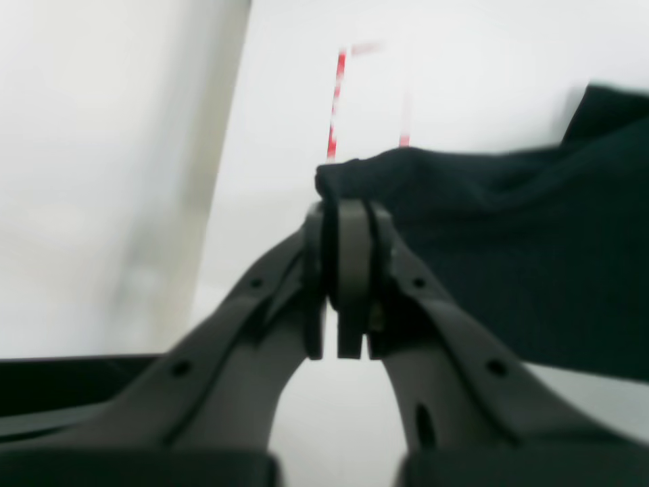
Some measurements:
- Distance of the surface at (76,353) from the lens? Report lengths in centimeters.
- approximately 50.9 centimeters
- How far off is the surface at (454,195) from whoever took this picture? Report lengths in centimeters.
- approximately 26.8 centimeters
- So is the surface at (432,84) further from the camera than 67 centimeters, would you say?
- no
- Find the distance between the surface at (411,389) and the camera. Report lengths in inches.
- approximately 3.4 inches
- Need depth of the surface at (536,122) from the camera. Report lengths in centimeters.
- approximately 28.6 centimeters
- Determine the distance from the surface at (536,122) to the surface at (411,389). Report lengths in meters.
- approximately 0.282 meters
